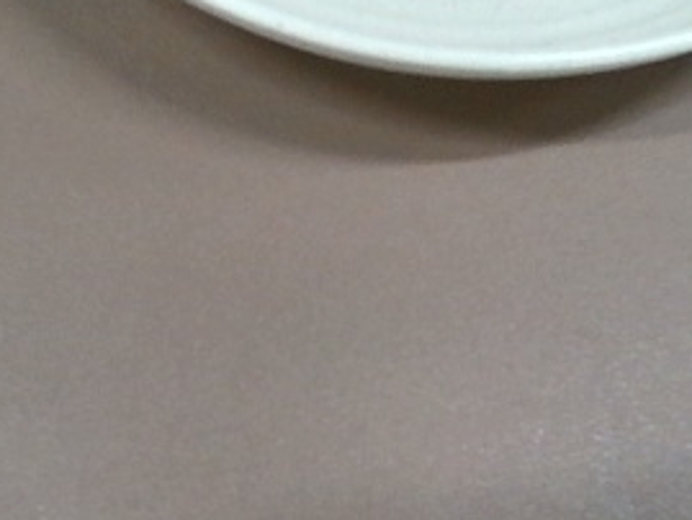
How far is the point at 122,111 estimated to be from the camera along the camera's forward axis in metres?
0.174

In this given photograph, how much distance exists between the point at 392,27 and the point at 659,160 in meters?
0.052

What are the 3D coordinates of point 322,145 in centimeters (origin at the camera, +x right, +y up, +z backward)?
(-0.4, 1.9, -17.5)

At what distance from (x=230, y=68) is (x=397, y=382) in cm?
6.2

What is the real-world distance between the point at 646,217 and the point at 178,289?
0.081 m

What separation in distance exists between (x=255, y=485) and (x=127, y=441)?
0.072 feet

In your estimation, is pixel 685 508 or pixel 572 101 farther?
pixel 572 101

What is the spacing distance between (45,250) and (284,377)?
0.148 ft

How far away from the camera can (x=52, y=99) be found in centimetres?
17.4

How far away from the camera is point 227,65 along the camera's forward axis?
0.178 m

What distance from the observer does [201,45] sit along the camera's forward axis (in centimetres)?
17.9

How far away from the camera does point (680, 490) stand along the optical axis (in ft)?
0.527

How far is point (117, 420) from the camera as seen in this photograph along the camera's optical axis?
15.8 centimetres

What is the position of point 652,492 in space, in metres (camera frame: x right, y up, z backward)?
(0.050, -0.038, -0.160)

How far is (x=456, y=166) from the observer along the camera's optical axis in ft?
0.574

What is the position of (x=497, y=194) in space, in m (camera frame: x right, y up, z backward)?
(0.026, 0.011, -0.174)

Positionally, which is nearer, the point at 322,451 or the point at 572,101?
the point at 322,451

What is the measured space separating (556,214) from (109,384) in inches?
3.17

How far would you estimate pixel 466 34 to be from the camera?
0.174 meters

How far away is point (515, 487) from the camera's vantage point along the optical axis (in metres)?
0.159
